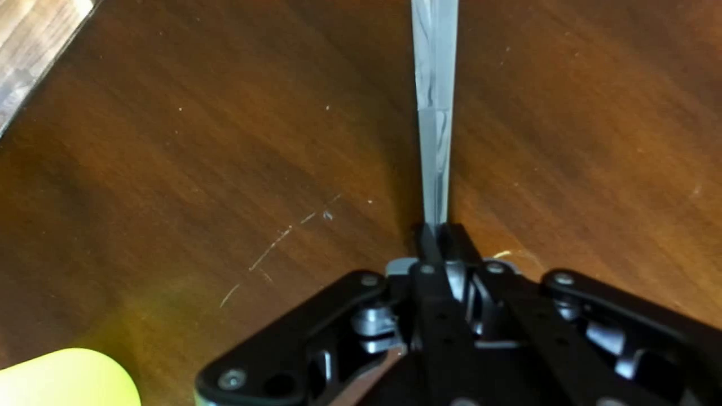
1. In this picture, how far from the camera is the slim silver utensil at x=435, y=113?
Approximately 16.7 cm
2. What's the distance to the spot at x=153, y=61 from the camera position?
Approximately 17.8 cm
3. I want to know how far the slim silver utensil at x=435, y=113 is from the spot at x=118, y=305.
Approximately 16.5 cm
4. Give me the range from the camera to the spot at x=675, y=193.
Approximately 16.7 cm
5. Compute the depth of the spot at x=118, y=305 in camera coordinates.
Approximately 18.8 cm
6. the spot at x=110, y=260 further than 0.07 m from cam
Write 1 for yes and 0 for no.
1
